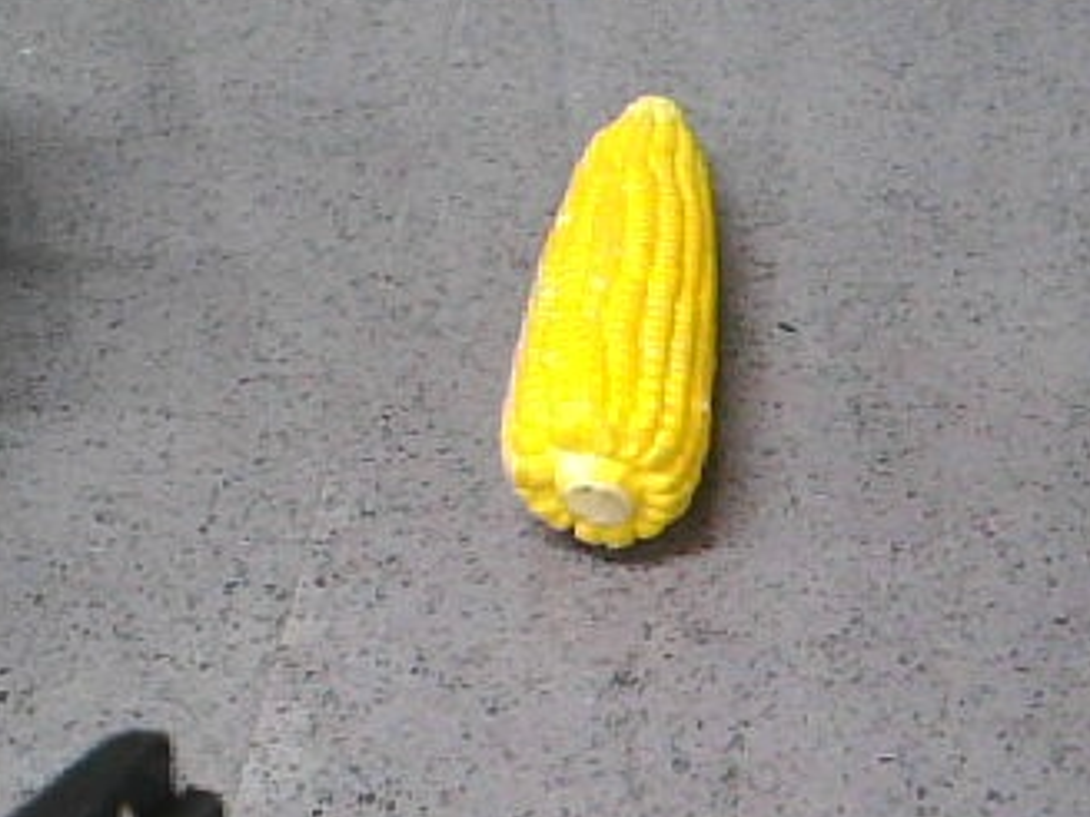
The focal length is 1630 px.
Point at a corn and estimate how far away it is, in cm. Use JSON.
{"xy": [619, 330], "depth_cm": 40.7}
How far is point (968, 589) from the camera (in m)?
0.401
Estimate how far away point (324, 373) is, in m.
0.471
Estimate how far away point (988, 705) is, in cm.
37.5
